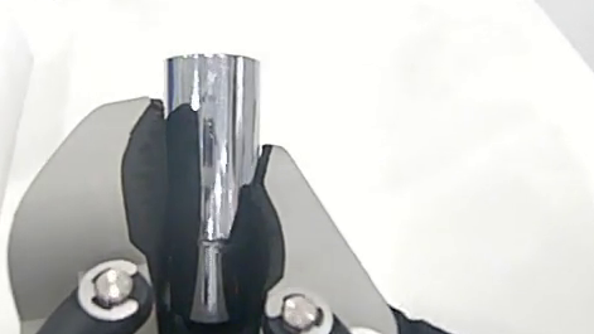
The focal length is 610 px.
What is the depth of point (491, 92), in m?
0.371
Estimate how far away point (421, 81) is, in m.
0.388
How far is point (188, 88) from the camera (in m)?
0.129
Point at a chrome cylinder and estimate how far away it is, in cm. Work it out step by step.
Location: (213, 95)
Endpoints: (212, 56), (212, 322)
Size in pixels = 322 - 56 = 266 px
Real size ≈ 5.4 cm
Depth = focal length × real size / size in pixels = 610 × 5.4 / 266 = 12.4 cm
